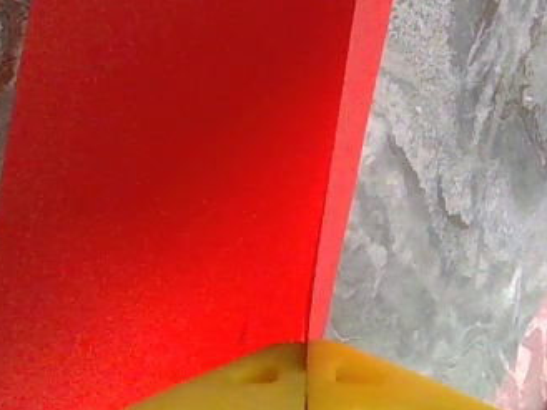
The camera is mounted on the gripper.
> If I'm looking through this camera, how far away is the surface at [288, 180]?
Depth: 123 millimeters.
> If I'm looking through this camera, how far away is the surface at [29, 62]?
Depth: 100 millimeters.
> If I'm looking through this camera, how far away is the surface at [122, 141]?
Depth: 110 millimeters.
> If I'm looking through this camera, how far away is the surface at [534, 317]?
Depth: 355 millimeters.
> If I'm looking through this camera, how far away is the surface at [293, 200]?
Depth: 124 millimeters.
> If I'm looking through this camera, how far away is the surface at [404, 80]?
Depth: 189 millimeters.
